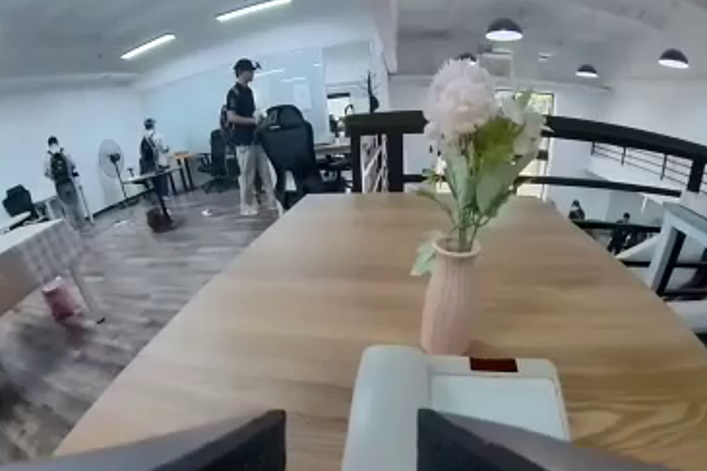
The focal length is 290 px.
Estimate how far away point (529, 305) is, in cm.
38.2
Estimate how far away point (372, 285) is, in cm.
46.5
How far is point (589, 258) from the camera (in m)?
0.487
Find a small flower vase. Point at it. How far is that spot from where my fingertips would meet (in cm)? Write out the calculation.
Where the fingertips would meet: pixel (332, 410), depth ≈ 10.7 cm
Small flower vase: pixel (450, 307), depth ≈ 28.2 cm
Forward = object depth - fingertip depth = 28.2 - 10.7 = 17.5 cm
Right of the fingertips ≈ 10.7 cm
Down from the fingertips ≈ -1.8 cm
Distance = sqrt(forward^2 + right^2 + down^2) = sqrt(17.5^2 + 10.7^2 + (-1.8)^2) = 20.6 cm
